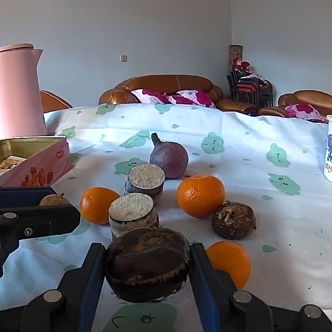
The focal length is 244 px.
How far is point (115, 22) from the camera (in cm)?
256.7
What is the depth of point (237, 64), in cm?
379.1
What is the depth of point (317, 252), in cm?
17.0
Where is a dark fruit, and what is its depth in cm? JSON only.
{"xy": [147, 264], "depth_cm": 9.9}
